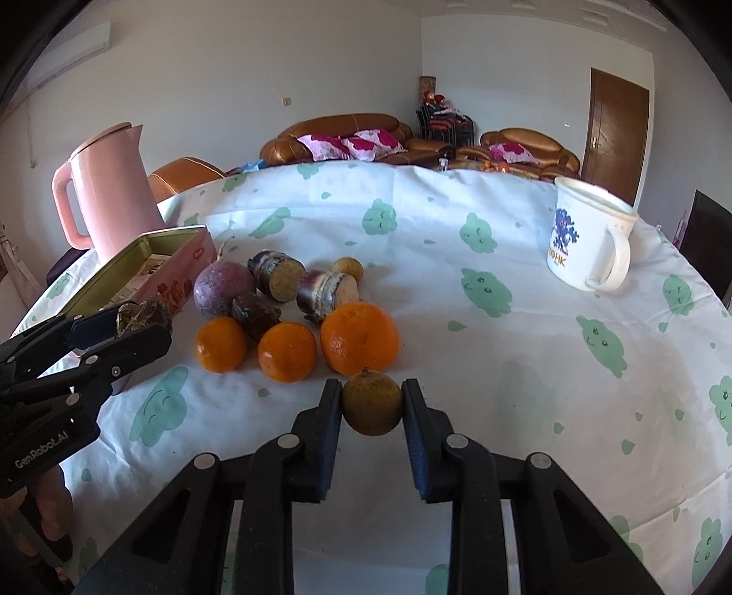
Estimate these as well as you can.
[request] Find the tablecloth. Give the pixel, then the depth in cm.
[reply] (503, 330), 19.2 centimetres
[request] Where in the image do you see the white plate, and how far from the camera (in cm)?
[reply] Not found
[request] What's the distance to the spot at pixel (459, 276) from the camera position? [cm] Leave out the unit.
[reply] 24.4
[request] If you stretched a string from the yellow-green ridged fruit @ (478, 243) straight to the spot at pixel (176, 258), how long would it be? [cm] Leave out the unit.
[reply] Not visible
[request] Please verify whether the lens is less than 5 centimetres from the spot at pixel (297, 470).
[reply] No
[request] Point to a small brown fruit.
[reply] (372, 403)
